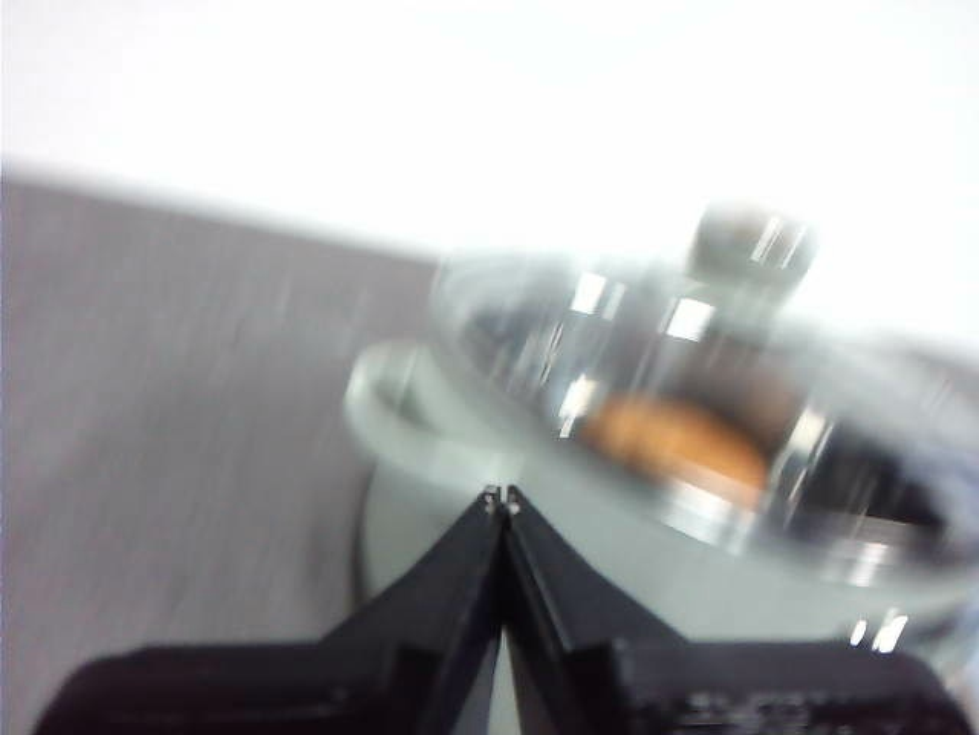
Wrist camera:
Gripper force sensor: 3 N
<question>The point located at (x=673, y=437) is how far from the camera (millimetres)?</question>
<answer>Measured from the camera, the point located at (x=673, y=437) is 339 mm away.</answer>
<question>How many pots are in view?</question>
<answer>One</answer>
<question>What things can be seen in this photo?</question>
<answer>A pale pot with a clear lid, an orange item under the lid, a grey surface, and a dark gripper.</answer>
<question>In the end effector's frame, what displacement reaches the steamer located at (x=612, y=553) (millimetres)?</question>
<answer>Reaching the steamer located at (x=612, y=553) means the fingers travel 33 mm right, 50 mm down and 56 mm forward.</answer>
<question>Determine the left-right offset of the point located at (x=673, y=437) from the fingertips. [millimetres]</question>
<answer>To line the gripper up with the point located at (x=673, y=437), it needs to move 84 mm right.</answer>
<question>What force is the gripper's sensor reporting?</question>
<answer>The gripper's force sensor reports 3 N.</answer>
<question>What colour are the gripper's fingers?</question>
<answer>Black</answer>
